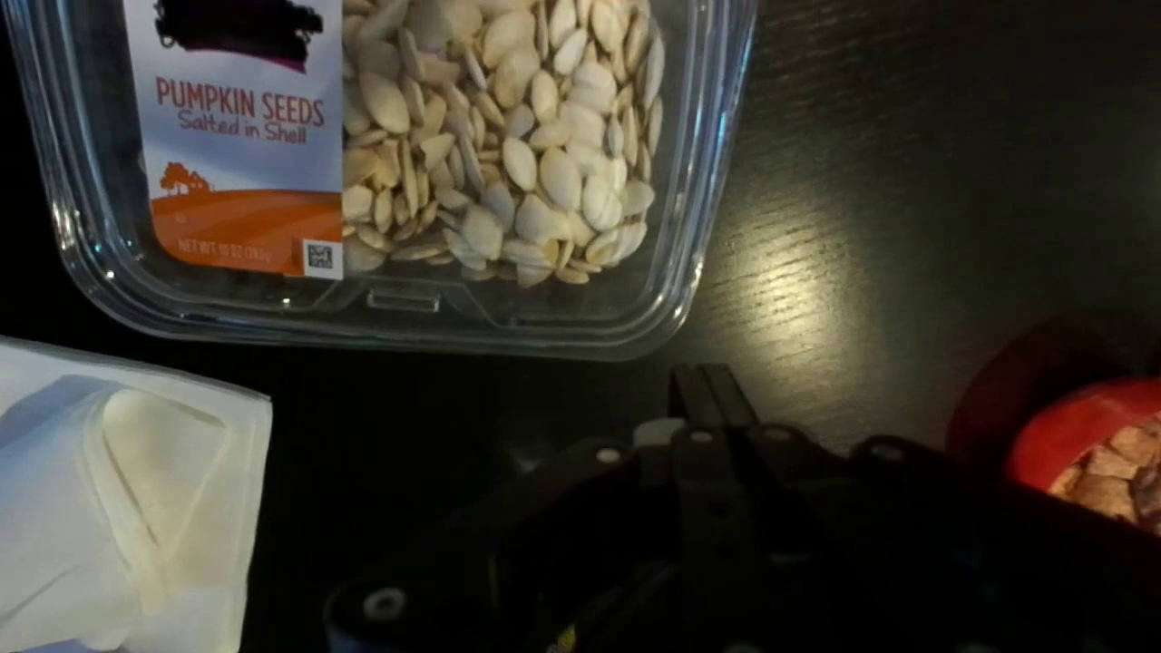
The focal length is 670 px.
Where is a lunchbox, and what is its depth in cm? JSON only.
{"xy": [508, 146], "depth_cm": 20.6}
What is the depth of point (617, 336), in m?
0.261
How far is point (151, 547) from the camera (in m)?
0.299
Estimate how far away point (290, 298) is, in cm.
20.6
